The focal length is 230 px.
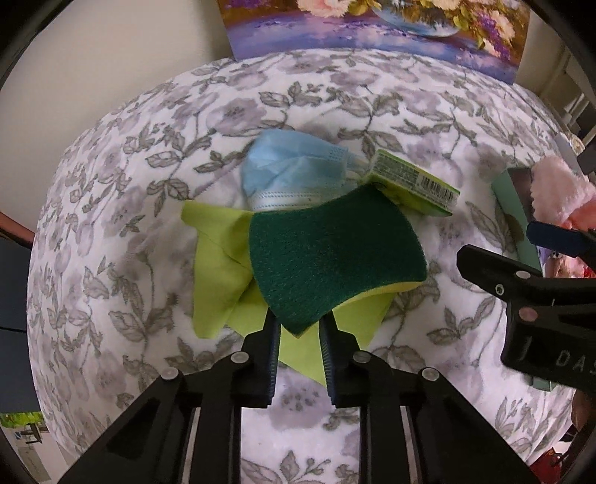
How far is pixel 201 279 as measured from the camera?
0.535 ft

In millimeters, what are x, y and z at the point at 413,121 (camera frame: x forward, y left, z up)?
(192, -125, 145)

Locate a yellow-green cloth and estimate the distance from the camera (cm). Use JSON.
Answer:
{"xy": [220, 268], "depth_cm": 16.4}

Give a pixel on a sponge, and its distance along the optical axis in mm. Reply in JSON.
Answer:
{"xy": [332, 253], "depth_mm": 124}

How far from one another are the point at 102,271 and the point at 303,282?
0.227 m

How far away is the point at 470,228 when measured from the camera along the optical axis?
15.8cm

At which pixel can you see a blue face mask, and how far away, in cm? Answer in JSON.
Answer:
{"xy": [291, 168], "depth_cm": 15.6}

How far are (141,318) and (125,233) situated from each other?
0.306 ft

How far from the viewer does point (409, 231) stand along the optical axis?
12.9cm

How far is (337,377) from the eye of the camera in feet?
0.235

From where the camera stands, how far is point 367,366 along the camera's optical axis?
2.85 inches

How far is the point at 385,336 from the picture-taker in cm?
14.6

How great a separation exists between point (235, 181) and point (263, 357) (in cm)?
14.3

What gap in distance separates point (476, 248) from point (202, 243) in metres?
0.187

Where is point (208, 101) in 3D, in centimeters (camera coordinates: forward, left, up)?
(23.3, 11.6, 20.2)

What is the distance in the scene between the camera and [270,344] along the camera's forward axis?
90 millimetres

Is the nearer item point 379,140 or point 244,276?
point 244,276

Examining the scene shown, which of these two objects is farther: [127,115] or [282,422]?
[127,115]

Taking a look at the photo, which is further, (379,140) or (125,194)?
(125,194)

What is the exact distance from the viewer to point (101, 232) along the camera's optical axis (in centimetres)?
19.9
